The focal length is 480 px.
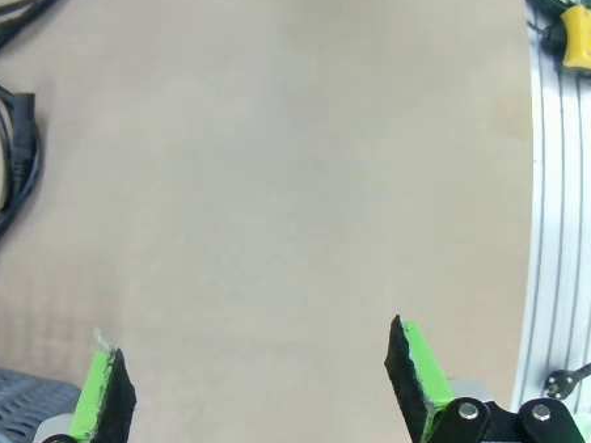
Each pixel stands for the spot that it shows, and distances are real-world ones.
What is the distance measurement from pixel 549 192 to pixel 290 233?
345 mm

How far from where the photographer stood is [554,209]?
492mm

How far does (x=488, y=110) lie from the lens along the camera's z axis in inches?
13.33

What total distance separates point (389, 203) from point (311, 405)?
0.489 feet

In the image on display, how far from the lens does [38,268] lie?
0.979 ft

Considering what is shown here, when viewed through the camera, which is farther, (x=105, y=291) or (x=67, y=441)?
(x=105, y=291)

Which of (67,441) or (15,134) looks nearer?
(67,441)

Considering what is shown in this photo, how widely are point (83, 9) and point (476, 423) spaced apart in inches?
14.28

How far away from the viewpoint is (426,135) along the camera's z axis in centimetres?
33.2

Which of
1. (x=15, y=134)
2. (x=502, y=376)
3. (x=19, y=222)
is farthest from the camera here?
(x=502, y=376)

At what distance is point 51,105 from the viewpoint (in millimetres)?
307

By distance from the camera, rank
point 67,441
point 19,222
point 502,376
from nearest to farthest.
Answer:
point 67,441
point 19,222
point 502,376

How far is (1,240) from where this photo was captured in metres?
0.297

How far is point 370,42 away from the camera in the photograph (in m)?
0.333

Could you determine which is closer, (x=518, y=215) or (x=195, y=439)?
(x=195, y=439)

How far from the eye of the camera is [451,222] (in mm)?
329

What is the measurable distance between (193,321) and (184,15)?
21.9cm

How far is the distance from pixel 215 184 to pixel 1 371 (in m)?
0.206

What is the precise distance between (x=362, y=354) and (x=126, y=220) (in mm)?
185

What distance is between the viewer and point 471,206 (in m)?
0.332

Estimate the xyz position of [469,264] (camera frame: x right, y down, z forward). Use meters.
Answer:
(0.126, 0.030, 0.328)

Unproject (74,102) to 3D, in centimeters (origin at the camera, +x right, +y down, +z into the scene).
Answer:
(-15.7, -8.6, 30.9)

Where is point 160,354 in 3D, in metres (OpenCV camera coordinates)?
(-0.090, 0.090, 0.303)
